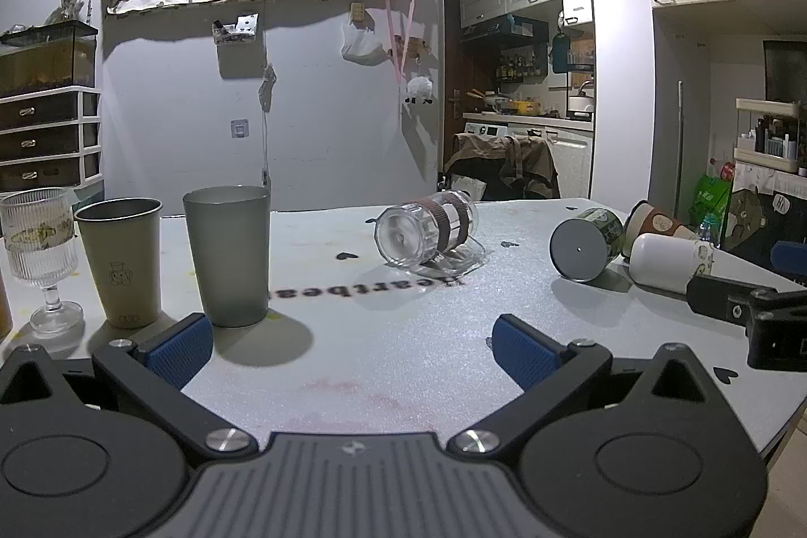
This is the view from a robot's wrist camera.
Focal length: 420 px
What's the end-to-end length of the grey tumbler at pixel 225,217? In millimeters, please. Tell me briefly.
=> Somewhere around 125 mm.
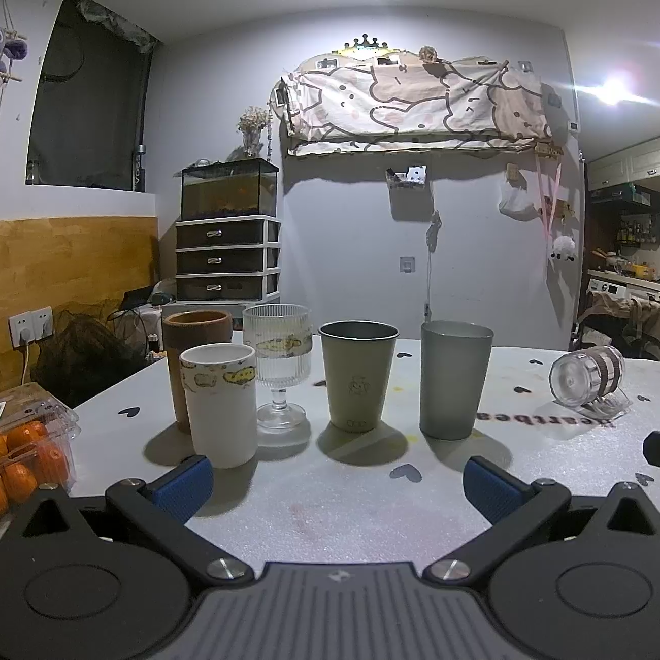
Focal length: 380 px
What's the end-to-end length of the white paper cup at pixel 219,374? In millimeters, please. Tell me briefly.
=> Somewhere around 111 mm.
